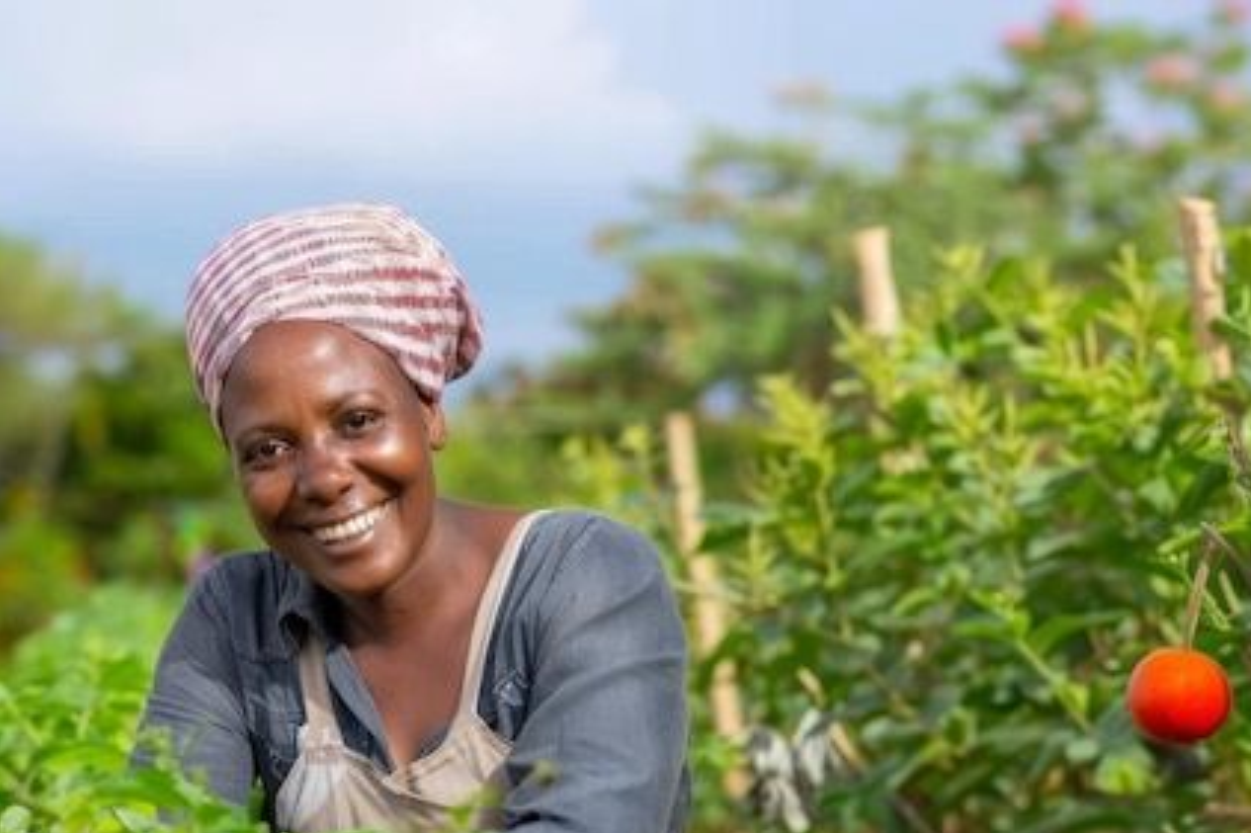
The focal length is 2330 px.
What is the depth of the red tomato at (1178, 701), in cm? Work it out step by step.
Edge pixels: (1125, 696), (1232, 696)
True size ~ 10.5 cm
Size in the image = 1232 - 1125 = 107 px
Distance = focal length * true size / size in the image = 2330 * 10.5 / 107 = 228.6 cm
